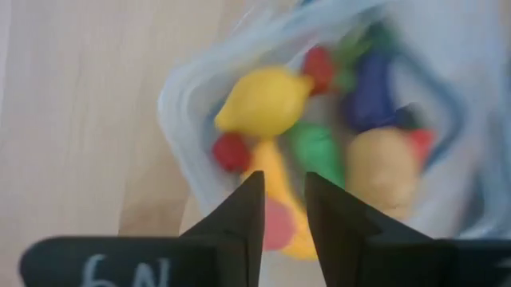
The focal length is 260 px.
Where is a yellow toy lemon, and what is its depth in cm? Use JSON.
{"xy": [263, 101], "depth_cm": 15.5}
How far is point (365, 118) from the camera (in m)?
0.170
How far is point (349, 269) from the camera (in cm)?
6.4
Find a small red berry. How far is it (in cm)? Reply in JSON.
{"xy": [231, 151], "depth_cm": 16.7}
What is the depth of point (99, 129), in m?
0.194
